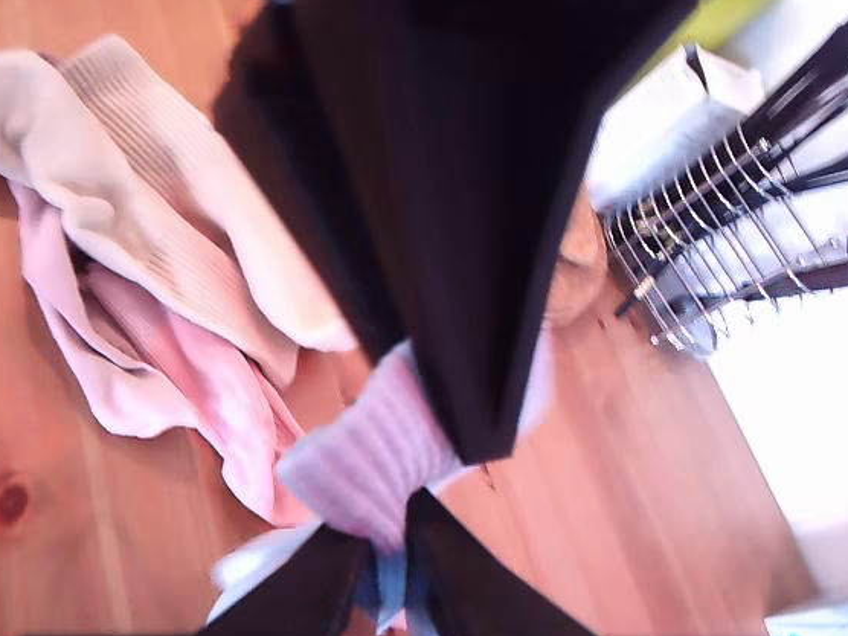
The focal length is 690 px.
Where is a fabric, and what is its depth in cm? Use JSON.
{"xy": [171, 144], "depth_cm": 37.6}
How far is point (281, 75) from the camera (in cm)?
12.6
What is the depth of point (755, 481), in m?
0.62
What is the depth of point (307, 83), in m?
0.13
